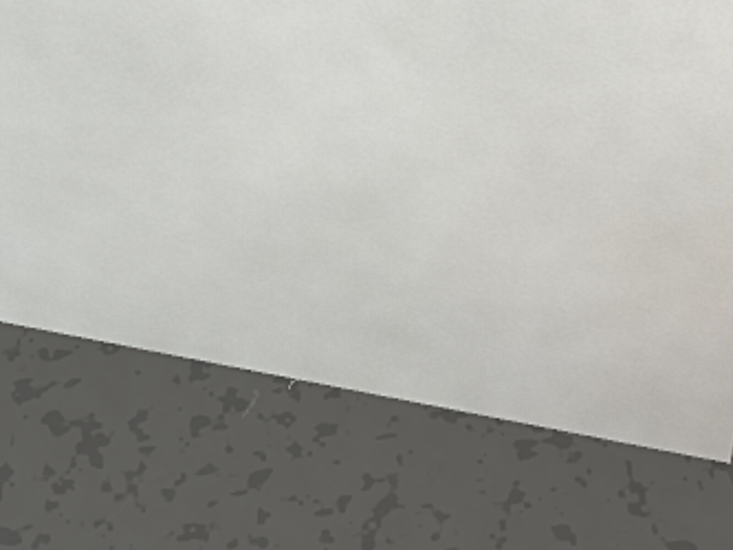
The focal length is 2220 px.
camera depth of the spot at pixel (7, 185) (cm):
47.6
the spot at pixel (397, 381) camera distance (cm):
50.1
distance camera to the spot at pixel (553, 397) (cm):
48.9
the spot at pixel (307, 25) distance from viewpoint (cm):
40.3
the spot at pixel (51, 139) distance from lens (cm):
45.6
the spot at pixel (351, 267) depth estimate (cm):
46.6
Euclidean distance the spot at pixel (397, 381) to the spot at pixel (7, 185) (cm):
9.6
